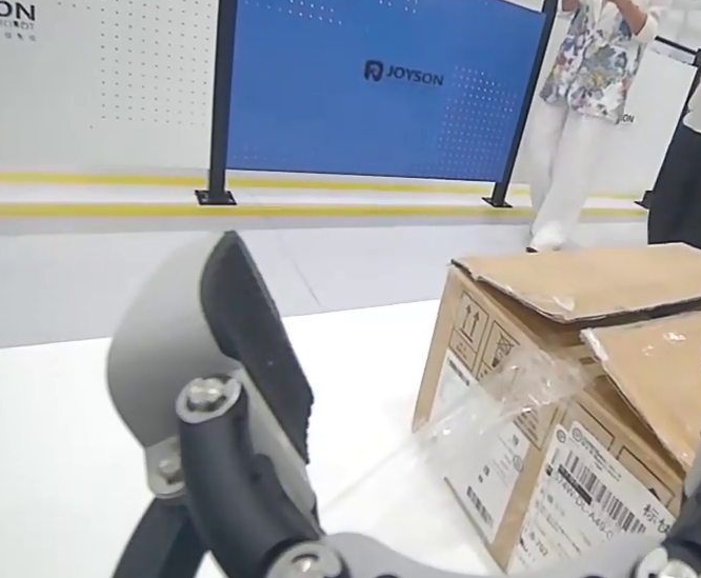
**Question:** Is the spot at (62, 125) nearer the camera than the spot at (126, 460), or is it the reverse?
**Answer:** The spot at (126, 460).

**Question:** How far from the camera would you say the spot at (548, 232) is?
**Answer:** 234.4 centimetres.

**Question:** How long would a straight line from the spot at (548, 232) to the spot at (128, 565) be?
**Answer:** 248.7 centimetres.

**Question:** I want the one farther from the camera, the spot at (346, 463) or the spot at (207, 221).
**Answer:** The spot at (207, 221).

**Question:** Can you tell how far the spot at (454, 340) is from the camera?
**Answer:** 35.6 centimetres.

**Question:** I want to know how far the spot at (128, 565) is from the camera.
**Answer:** 8.8 centimetres.

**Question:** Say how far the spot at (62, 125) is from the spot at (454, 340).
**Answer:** 204.8 centimetres.

